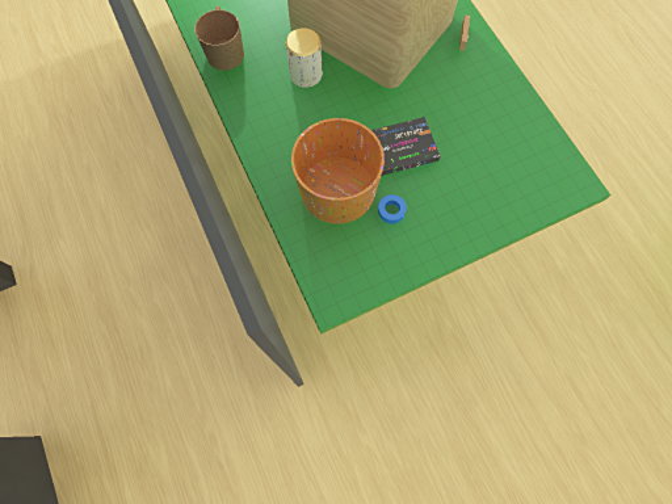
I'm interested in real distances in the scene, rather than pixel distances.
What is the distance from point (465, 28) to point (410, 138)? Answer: 32.0cm.
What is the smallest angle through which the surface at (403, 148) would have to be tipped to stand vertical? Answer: 90 degrees.
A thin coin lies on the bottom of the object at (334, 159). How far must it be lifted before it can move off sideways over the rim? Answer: 12.7cm.
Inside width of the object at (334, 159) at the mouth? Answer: 16.5cm.
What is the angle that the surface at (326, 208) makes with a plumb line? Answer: 4 degrees.
